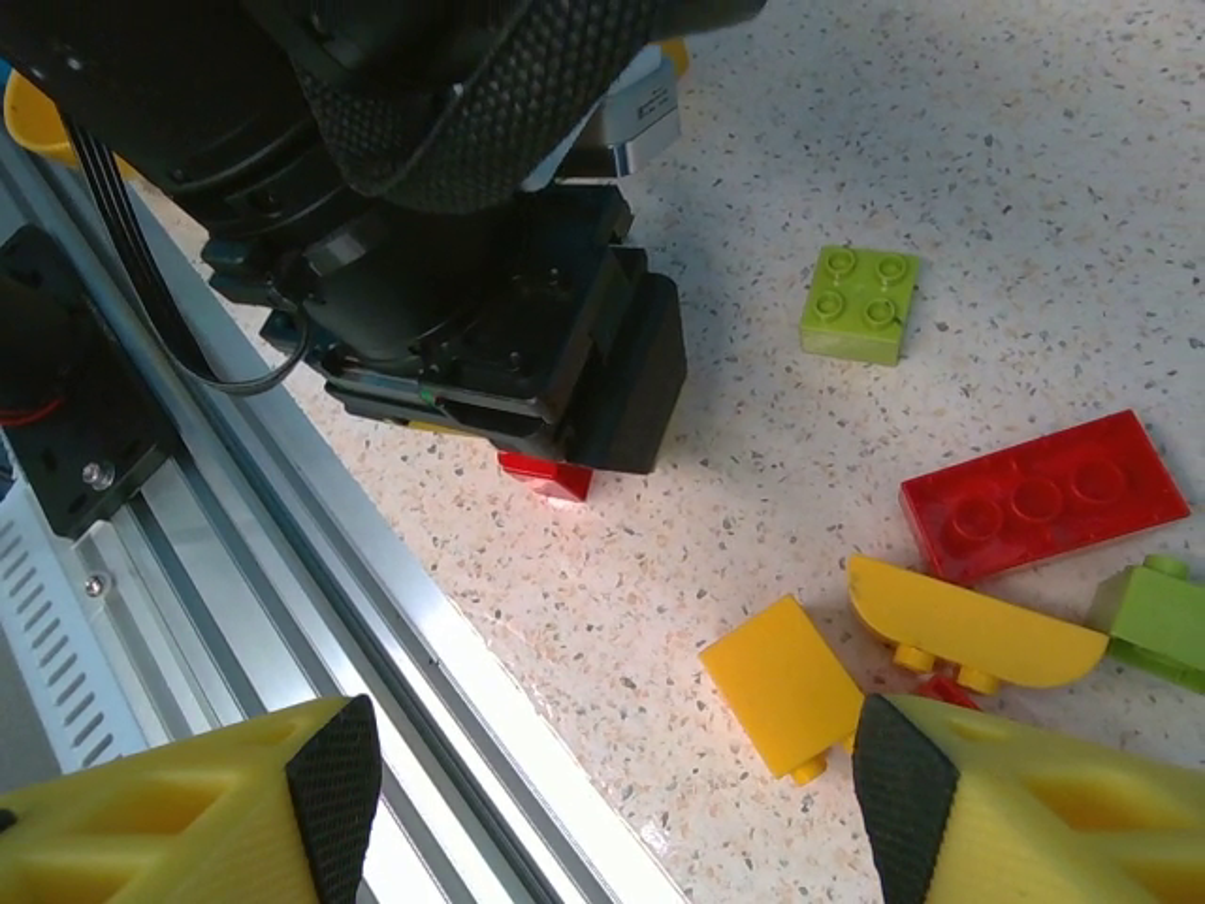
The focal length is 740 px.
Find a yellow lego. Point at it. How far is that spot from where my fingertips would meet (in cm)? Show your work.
Where the fingertips would meet: pixel (616, 733), depth: about 9.3 cm
Yellow lego: pixel (793, 697), depth: about 19.5 cm
Ahead = object depth - fingertip depth = 19.5 - 9.3 = 10.2 cm
Right of the fingertips: about 4.9 cm
Down from the fingertips: about 2.9 cm
Distance = sqrt(ahead^2 + right^2 + down^2) = sqrt(10.2^2 + 4.9^2 + 2.9^2) = 11.7 cm
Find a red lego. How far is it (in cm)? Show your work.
Position in the image: (1077, 488)
Edge pixels: (917, 539), (1161, 462)
Span in pixels = sqrt((1161 - 917)^2 + (539 - 462)^2) = 256 px
Real span: about 6.5 cm
Depth = focal length * real span / span in pixels = 740 * 6.5 / 256 = 18.8 cm
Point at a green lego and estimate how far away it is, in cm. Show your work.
Position in the image: (859, 300)
Edge pixels: (846, 358), (870, 250)
Span in pixels = sqrt((870 - 846)^2 + (358 - 250)^2) = 111 px
Real span: about 3.6 cm
Depth = focal length * real span / span in pixels = 740 * 3.6 / 111 = 24.0 cm
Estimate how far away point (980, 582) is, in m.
0.22
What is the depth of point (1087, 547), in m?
0.19
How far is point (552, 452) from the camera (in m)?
0.18
